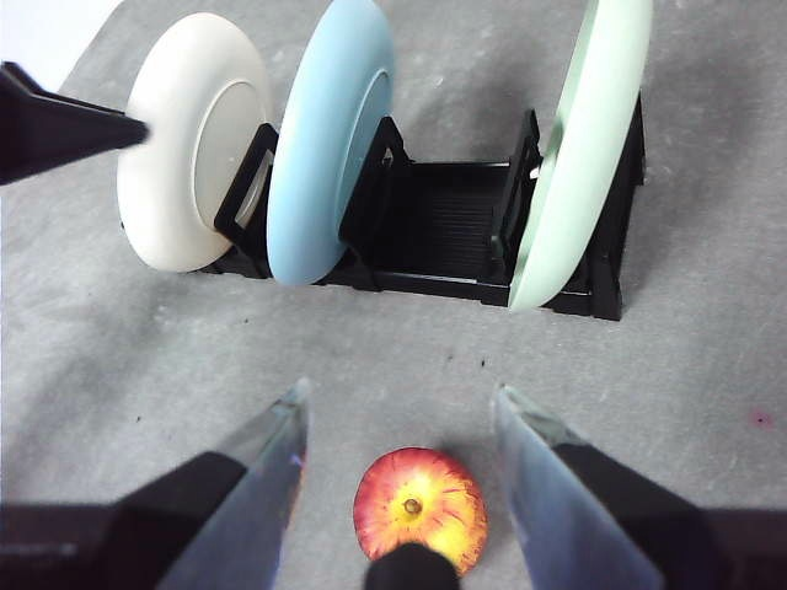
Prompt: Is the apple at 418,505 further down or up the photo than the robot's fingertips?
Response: Down.

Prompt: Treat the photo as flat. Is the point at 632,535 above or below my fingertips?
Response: Below.

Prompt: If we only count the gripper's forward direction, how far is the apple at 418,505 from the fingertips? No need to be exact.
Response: 12 cm.

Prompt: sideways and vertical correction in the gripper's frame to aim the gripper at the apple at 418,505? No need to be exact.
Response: Right 1 cm / down 14 cm.

